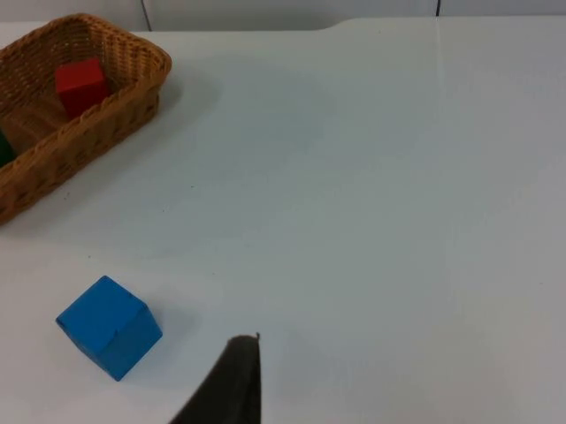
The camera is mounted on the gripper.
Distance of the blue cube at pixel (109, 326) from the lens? 392 mm.
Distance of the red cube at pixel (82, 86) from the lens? 568 mm.
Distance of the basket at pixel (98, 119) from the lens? 531 mm.
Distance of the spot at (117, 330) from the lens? 389 mm.
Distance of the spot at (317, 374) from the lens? 407 mm.
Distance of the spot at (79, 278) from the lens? 484 mm.
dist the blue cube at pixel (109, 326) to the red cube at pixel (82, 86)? 294 mm.
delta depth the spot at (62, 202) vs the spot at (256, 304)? 96 mm.
